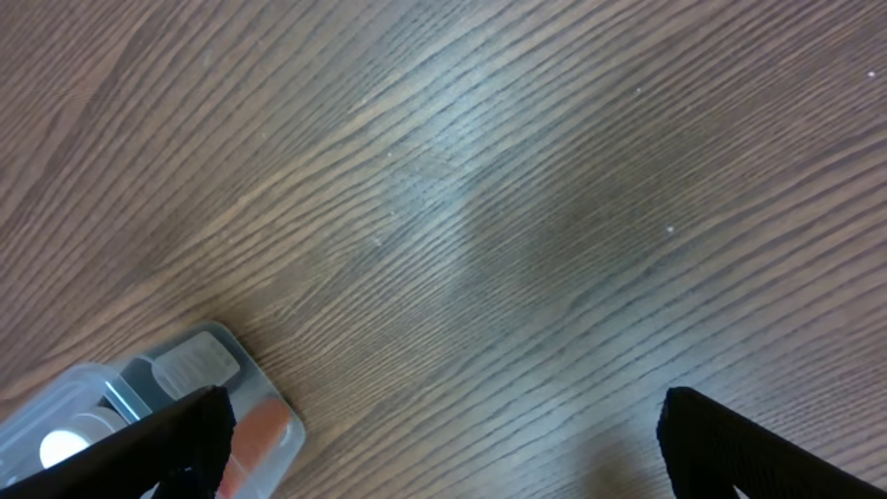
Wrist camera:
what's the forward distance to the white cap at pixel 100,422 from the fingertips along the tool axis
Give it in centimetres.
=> 8.9
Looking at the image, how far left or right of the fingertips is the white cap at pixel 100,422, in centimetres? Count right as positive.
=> -16.6
